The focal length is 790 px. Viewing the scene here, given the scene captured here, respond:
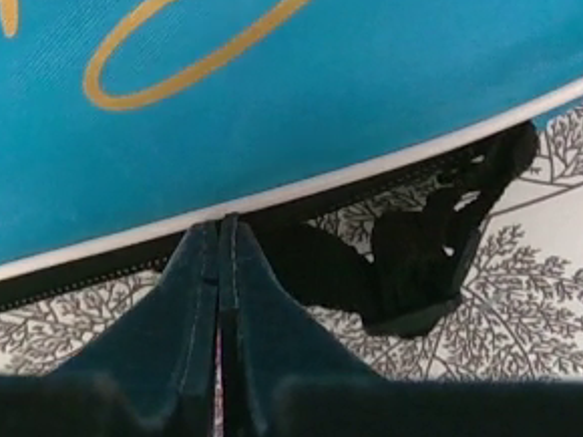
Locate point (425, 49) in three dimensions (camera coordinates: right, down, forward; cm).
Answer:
(2.2, -2.8, 13.0)

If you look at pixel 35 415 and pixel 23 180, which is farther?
pixel 23 180

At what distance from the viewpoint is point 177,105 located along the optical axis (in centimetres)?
13.3

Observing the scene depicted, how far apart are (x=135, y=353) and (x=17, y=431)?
0.05m

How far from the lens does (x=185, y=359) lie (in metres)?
0.09

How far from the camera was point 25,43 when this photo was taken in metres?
0.12

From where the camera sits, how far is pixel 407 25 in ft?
0.42

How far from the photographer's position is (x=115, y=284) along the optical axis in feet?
0.59

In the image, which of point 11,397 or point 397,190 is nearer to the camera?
point 11,397

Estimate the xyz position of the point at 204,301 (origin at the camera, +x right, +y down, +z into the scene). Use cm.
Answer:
(-1.2, 1.1, 10.4)

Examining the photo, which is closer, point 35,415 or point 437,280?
point 35,415

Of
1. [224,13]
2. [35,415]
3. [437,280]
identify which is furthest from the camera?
[437,280]

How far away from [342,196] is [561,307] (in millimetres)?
62

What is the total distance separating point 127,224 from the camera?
0.15m

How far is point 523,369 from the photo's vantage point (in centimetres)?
19.3

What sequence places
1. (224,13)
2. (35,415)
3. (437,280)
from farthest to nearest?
1. (437,280)
2. (224,13)
3. (35,415)

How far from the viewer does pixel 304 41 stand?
0.13 m

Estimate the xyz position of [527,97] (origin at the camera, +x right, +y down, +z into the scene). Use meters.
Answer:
(0.040, -0.021, 0.137)

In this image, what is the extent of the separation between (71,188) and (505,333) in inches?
4.14

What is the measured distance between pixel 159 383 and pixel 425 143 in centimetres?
7.8

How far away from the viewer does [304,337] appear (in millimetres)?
93

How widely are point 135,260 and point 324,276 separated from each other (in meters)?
0.04
